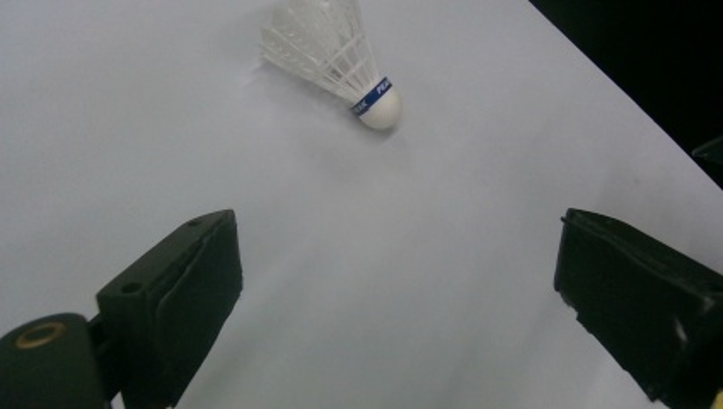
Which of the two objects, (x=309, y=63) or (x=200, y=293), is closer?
(x=200, y=293)

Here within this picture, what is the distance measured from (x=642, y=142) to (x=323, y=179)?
11.07 inches

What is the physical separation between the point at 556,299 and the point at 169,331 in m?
0.215

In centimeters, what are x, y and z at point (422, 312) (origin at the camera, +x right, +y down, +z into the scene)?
(3.0, 5.4, 18.4)

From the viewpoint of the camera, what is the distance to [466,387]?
177mm

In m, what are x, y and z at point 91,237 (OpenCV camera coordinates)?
(-0.109, 0.013, 0.147)

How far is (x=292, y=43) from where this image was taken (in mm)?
177

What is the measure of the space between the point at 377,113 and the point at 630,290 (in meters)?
0.152

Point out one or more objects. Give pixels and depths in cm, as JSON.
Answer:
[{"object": "white shuttlecock", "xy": [336, 51], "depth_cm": 18.4}]

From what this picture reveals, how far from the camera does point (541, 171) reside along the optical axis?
0.253 meters

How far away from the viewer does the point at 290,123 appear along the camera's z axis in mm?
200

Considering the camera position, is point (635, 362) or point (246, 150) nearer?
point (635, 362)

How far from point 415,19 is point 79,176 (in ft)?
0.759

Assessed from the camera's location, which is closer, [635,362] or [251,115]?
[635,362]

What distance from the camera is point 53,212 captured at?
0.146m

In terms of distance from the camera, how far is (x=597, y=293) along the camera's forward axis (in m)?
0.075

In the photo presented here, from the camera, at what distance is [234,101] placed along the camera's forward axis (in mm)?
193

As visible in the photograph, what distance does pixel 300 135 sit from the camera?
199 mm
